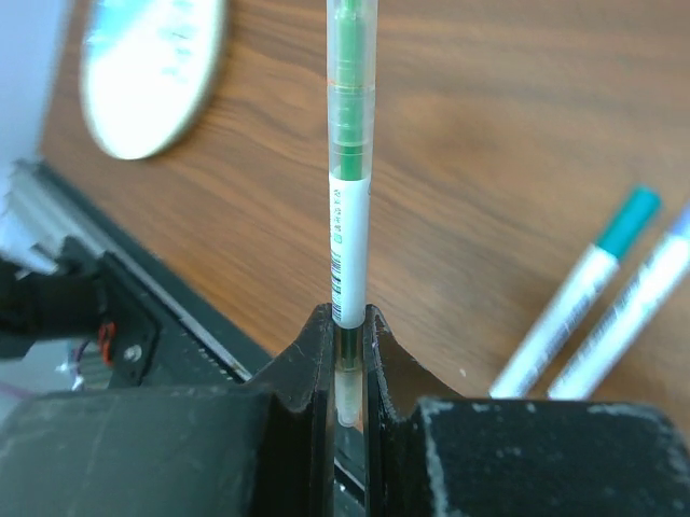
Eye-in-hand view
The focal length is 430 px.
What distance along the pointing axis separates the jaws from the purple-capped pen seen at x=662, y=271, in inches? Approximately 1.0 in.
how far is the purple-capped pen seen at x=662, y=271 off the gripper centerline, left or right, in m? Just about 0.128 m right.
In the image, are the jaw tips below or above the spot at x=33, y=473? The jaw tips appear above the spot at x=33, y=473 in the image.
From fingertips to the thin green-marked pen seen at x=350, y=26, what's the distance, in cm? 9.2 cm.
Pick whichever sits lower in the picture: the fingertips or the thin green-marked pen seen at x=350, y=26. In the picture, the fingertips appear lower than the thin green-marked pen seen at x=350, y=26.
